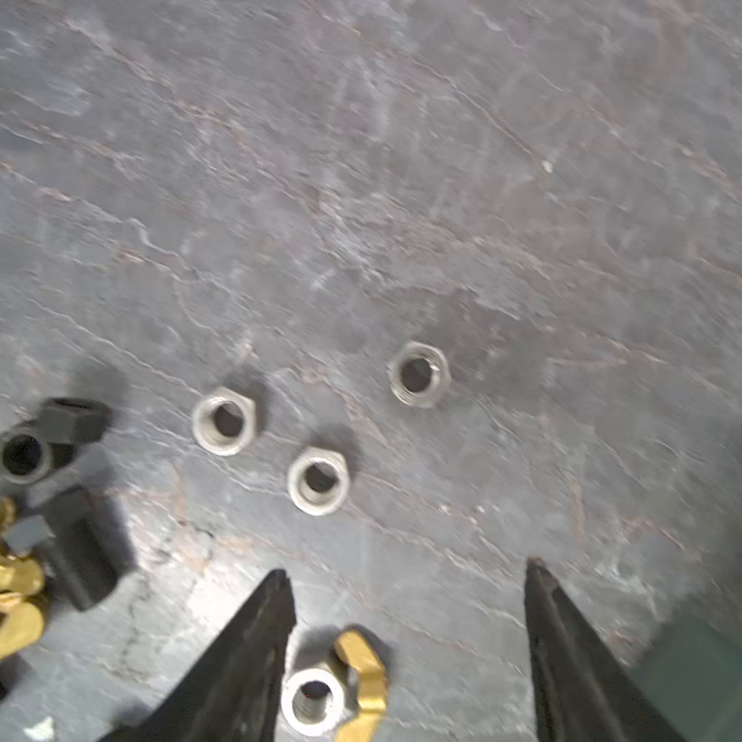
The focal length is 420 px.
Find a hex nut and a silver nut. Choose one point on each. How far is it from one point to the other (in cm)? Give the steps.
Hex nut: pixel (419, 372), depth ~ 17.8 cm
Silver nut: pixel (226, 410), depth ~ 17.3 cm
Gap across the image ~ 8.2 cm
Depth gap = 17.8 - 17.3 = 0.5 cm
Total distance = sqrt(gap across the image**2 + depth gap**2) = sqrt(8.2**2 + 0.5**2) = 8.2 cm
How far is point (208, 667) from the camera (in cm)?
6.8
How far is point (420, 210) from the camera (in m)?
0.180
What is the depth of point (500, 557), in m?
0.180
